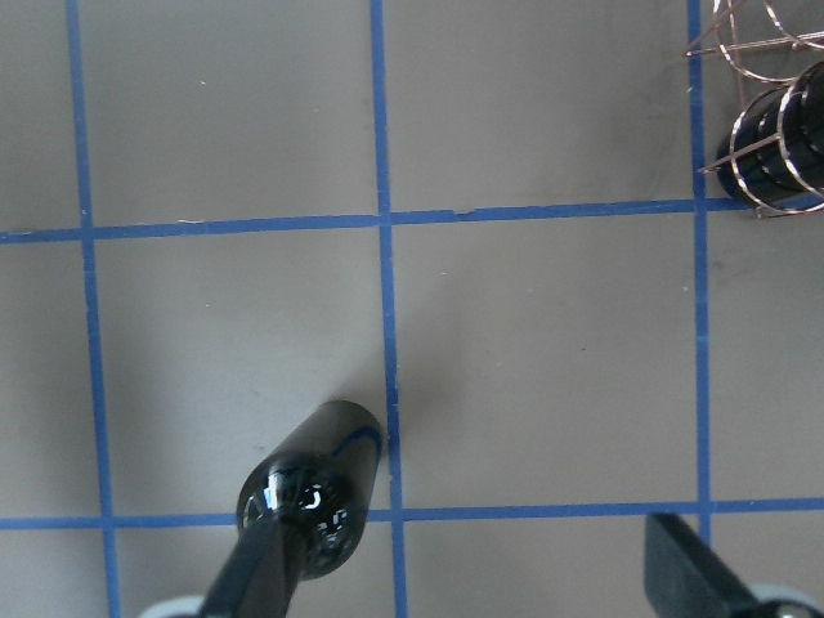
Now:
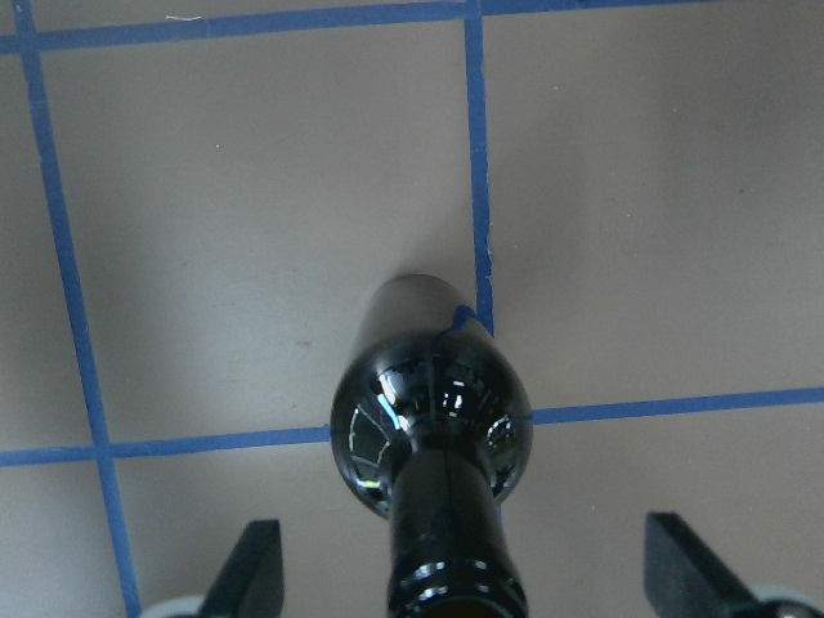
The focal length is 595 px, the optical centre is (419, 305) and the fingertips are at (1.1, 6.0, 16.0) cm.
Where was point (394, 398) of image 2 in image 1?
[274, 491]
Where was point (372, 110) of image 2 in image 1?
[314, 284]
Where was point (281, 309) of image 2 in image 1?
[244, 422]
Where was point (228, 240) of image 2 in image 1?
[210, 370]
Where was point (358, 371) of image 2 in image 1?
[259, 471]
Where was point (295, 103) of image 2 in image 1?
[262, 278]
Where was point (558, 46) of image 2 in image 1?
[445, 246]
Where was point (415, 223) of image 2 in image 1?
[343, 363]
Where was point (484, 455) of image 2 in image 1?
[315, 532]
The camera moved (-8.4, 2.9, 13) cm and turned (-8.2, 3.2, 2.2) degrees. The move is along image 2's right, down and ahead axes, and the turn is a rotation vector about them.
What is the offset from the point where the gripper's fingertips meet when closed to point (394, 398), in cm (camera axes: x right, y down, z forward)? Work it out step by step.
In image 1: (274, 491)
Lens distortion: small
Corrected for the turn = (274, 491) rotated by (8.2, -3.2, -2.2) degrees = (249, 409)
Parallax in x = 249 - 394 = -145 px
Pixels from centre = 249 - 419 = -170 px
Depth = (focal length · move right - pixels from centre · move ahead) / parallax = (595 · (-8.4) - (-170) · 13) / (-145) = (-4998 - (-2210)) / (-145) = -2788 / (-145) = 19.2 cm
Right of the camera = (x - centre x) · depth / focal length = (394 - 419) · 19.2 / 595 = -0.8 cm
Down from the camera = (y - centre y) · depth / focal length = (398 - 305) · 19.2 / 595 = 3.0 cm
Offset = (right, down, depth) - fingertips = (-0.8, 3.0, 19.2) - (1.1, 6.0, 16.0) = (-1.9, -3.0, 3.2) cm
If I closed now, would that point be between the fingertips? no
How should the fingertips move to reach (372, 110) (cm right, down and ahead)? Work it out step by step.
In image 1: (314, 284)
Lens distortion: small
Corrected for the turn = (314, 284) rotated by (8.2, -3.2, -2.2) degrees = (275, 202)
Parallax in x = 275 - 372 = -97 px
Pixels from centre = 275 - 419 = -144 px
Depth = (focal length · move right - pixels from centre · move ahead) / parallax = (595 · (-8.4) - (-144) · 13) / (-97) = (-4998 - (-1872)) / (-97) = -3126 / (-97) = 32.2 cm
Right of the camera = (x - centre x) · depth / focal length = (372 - 419) · 32.2 / 595 = -2.5 cm
Down from the camera = (y - centre y) · depth / focal length = (110 - 305) · 32.2 / 595 = -10.6 cm
Offset = (right, down, depth) - fingertips = (-2.5, -10.6, 32.2) - (1.1, 6.0, 16.0) = (-3.6, -16.6, 16.2) cm
If I closed now, would that point be between the fingertips? no
